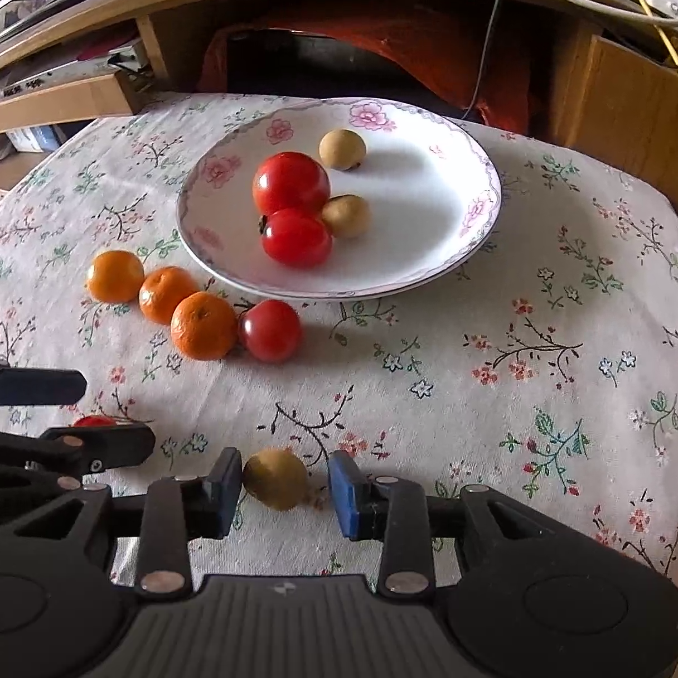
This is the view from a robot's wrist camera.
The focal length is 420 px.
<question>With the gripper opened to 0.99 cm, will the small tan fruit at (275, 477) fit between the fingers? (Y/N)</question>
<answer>N.</answer>
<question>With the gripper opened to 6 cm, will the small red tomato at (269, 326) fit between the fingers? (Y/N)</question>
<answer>Y.</answer>
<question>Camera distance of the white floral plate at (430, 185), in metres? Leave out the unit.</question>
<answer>0.223</answer>
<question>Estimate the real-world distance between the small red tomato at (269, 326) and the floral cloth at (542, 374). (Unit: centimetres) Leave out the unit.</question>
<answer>12.9</answer>
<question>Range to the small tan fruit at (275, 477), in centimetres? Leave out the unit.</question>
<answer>13.3</answer>
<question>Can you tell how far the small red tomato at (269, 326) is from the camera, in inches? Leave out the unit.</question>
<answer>7.3</answer>
